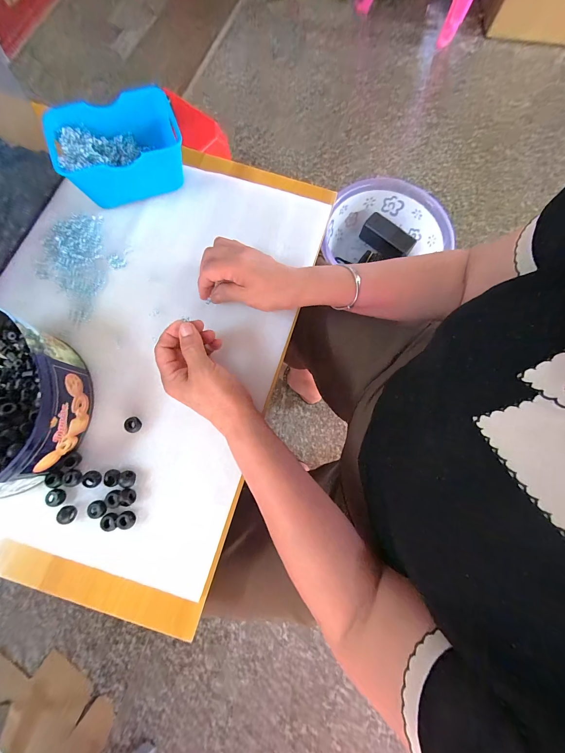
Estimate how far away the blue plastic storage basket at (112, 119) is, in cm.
37.1
